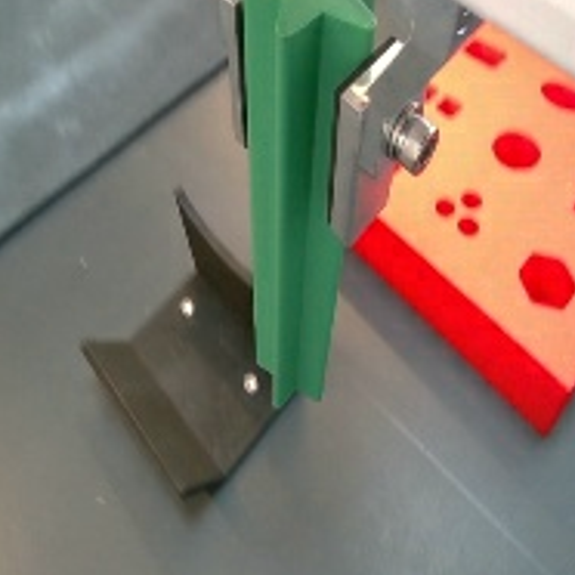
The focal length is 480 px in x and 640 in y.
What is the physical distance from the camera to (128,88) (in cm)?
50.2

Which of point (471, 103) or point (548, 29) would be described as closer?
point (548, 29)

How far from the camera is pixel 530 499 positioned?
301mm

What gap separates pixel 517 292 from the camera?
310mm

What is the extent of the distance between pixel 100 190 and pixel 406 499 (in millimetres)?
353

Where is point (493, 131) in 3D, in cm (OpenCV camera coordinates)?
(16.4, -9.4, 38.1)

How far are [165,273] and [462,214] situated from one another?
24.3cm

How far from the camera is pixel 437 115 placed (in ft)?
1.30

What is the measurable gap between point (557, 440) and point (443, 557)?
97 millimetres

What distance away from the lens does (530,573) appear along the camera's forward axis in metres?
0.28

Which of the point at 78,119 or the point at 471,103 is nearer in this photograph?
the point at 471,103

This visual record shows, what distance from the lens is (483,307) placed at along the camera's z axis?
308 millimetres

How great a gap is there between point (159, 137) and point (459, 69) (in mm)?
300

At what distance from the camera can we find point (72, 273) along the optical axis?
426 millimetres

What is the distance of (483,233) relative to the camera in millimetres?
335

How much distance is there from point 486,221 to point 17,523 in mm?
359

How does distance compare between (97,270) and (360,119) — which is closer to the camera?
(360,119)

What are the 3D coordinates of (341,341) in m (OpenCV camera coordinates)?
(0.041, 0.030, 0.367)

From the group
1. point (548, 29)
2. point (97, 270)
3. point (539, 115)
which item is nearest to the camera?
point (548, 29)

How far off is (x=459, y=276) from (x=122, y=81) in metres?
0.38

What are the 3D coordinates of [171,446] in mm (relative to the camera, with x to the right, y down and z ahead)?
(-74, 76, 313)

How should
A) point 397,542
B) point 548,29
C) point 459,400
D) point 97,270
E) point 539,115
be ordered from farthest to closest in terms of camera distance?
point 97,270
point 539,115
point 459,400
point 397,542
point 548,29

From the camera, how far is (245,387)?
34.3 cm
